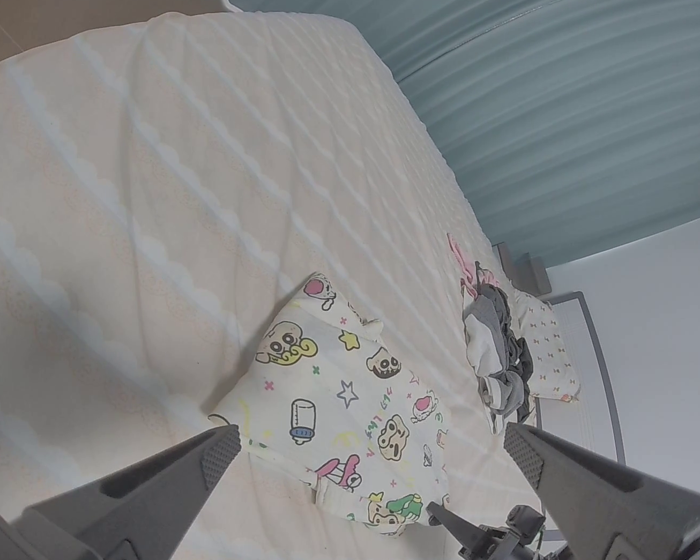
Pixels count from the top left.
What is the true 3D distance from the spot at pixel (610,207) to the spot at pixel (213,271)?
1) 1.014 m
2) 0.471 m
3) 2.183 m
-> 3) 2.183 m
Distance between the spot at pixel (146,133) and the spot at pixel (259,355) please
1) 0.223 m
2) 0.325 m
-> 1) 0.223 m
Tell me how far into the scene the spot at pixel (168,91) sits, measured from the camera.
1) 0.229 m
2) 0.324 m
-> 1) 0.229 m
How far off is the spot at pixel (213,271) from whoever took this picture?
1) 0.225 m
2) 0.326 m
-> 1) 0.225 m
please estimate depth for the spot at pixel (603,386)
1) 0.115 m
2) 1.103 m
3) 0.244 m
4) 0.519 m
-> 2) 1.103 m
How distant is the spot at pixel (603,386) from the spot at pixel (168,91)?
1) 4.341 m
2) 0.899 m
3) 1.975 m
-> 3) 1.975 m
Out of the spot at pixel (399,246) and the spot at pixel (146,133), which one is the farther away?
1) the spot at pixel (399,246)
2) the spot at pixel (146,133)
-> 1) the spot at pixel (399,246)
